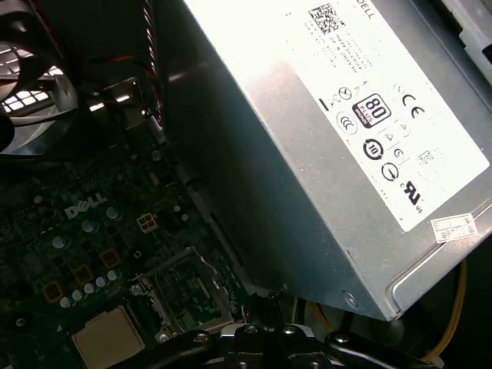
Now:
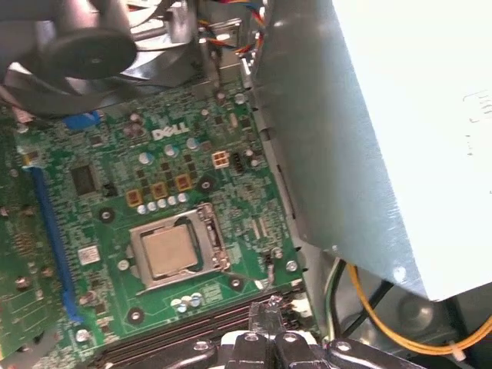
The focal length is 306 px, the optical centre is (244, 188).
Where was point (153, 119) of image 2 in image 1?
[63, 196]
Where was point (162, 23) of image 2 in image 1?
[46, 94]
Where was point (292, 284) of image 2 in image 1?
hidden
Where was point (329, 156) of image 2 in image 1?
[251, 192]
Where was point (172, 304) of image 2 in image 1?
out of view
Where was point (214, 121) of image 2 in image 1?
[133, 183]
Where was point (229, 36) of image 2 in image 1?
[129, 96]
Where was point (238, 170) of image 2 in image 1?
[170, 229]
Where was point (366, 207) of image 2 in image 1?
[299, 237]
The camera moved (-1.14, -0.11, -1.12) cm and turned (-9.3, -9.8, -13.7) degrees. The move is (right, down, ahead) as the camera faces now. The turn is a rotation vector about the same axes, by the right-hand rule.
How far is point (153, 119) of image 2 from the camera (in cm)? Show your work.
Same point in image 1: (63, 196)
Lens distortion: small
Corrected for the turn = (63, 196) rotated by (9.3, 9.8, 13.7) degrees = (133, 113)
Parallax in x = 133 − 153 = -20 px
Pixels from centre = 133 − 244 = -111 px
Depth = (focal length × move right − pixels from centre × move ahead) ÷ parallax = (306 × (-1.14) − (-111) × (-1.12)) ÷ (-20) = (-348.84 − 124.32) ÷ (-20) = -473.16 ÷ (-20) = 23.7 cm
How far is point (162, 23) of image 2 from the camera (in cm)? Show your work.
Same point in image 1: (46, 94)
Lens distortion: small
Corrected for the turn = (46, 94) rotated by (9.3, 9.8, 13.7) degrees = (134, 9)
Parallax in x = 134 − 162 = -28 px
Pixels from centre = 134 − 244 = -110 px
Depth = (focal length × move right − pixels from centre × move ahead) ÷ parallax = (306 × (-1.14) − (-110) × (-1.12)) ÷ (-28) = (-348.84 − 123.2) ÷ (-28) = -472.04 ÷ (-28) = 16.9 cm
